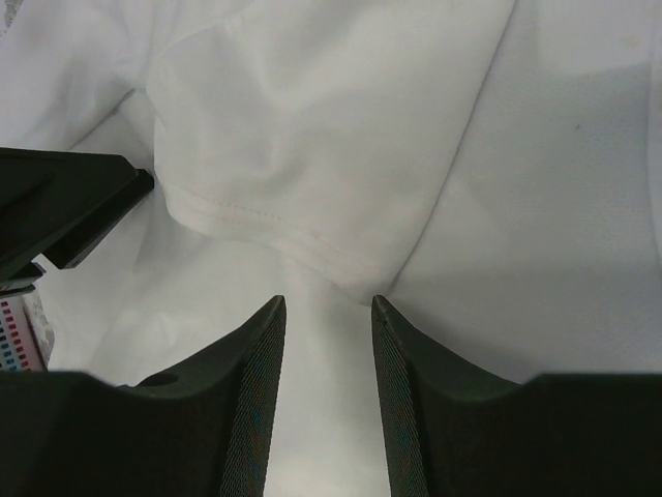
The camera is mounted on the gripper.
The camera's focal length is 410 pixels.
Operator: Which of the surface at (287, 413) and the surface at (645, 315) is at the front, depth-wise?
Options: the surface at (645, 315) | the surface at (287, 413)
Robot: the surface at (645, 315)
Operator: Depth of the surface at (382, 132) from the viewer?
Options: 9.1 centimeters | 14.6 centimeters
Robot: 14.6 centimeters
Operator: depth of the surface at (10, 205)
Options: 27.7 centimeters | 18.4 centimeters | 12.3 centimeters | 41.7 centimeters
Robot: 18.4 centimeters
